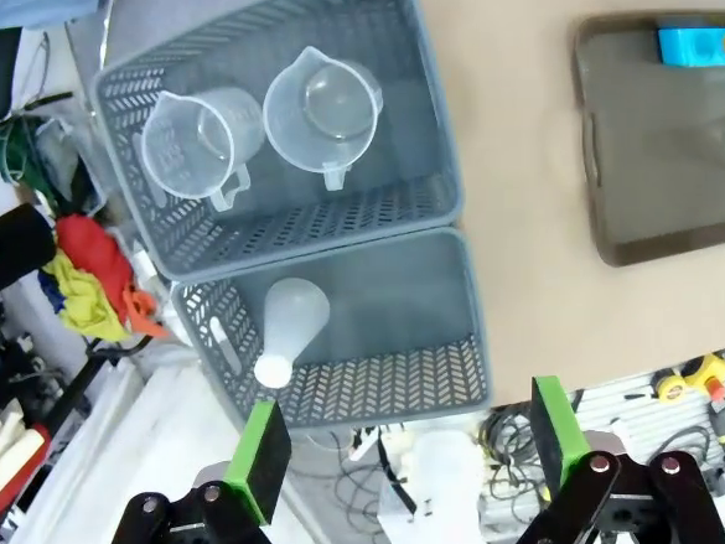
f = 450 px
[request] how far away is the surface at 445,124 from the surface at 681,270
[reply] 41.2 cm
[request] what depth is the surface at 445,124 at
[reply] 33.8 cm
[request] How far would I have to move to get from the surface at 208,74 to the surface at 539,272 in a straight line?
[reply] 45.3 cm
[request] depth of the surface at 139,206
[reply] 40.2 cm
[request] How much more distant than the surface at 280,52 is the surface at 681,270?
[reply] 6.8 cm
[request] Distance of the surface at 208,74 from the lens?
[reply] 44.8 cm
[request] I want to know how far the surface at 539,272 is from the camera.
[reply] 52.5 cm
